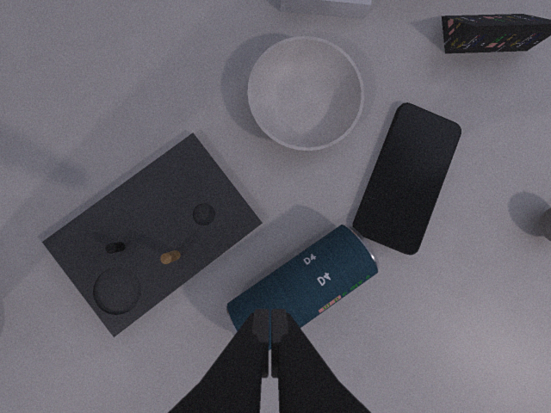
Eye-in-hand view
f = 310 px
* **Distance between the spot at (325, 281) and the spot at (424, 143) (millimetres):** 176
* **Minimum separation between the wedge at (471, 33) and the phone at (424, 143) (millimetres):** 69
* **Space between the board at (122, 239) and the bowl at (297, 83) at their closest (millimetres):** 54
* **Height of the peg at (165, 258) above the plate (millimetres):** 29
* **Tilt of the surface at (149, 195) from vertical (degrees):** 90
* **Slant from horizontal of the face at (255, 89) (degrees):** 56
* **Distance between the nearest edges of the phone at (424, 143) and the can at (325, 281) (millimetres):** 7
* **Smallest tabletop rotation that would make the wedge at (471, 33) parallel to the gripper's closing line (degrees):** 4
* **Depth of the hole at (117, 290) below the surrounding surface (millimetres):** 4
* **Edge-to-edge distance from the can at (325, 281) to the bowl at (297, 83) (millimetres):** 72
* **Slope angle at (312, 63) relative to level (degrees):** 41
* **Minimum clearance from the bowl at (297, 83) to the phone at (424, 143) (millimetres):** 42
